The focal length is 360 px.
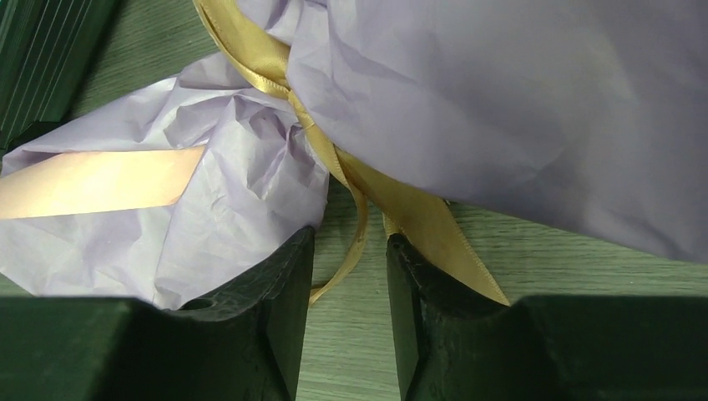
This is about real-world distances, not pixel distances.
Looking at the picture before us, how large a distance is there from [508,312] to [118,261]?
0.19m

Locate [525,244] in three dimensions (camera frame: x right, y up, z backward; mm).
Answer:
(70, -18, -149)

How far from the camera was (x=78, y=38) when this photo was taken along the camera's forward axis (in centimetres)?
21.3

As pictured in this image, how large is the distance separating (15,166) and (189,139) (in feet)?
0.30

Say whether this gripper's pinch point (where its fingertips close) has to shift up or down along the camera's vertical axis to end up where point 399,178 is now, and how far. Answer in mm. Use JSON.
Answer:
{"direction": "up", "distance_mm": 23}

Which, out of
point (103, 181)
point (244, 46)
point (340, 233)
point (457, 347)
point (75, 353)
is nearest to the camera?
point (75, 353)

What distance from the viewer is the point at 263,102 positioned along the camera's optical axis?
0.429 ft

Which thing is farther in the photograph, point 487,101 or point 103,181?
point 103,181

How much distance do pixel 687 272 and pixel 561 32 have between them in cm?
10.7

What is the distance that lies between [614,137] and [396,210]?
68mm

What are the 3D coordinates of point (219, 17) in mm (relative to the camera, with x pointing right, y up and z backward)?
(-48, 64, -125)

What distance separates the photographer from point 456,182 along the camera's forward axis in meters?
0.09

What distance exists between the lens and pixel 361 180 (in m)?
0.13

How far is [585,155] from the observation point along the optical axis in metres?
0.09

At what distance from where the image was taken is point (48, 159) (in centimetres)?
15.6

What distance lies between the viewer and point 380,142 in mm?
98

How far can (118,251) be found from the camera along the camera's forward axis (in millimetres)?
176

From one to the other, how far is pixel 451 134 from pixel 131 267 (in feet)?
0.55

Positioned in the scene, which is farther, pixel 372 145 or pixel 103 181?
pixel 103 181

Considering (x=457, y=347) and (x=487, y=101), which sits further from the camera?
(x=487, y=101)

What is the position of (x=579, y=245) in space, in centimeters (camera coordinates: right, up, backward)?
(8.8, -1.7, -14.1)

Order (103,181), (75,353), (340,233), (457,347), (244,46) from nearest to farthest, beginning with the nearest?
(75,353)
(457,347)
(244,46)
(103,181)
(340,233)

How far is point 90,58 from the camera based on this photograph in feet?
0.76

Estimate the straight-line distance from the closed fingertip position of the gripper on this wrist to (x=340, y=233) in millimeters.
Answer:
35

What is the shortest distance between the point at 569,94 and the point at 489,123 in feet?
0.06

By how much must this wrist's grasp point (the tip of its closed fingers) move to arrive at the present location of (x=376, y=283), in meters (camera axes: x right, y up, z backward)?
(0.013, -0.024, -0.030)

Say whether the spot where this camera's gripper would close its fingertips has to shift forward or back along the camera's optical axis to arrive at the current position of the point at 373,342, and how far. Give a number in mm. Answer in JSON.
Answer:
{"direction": "forward", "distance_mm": 36}
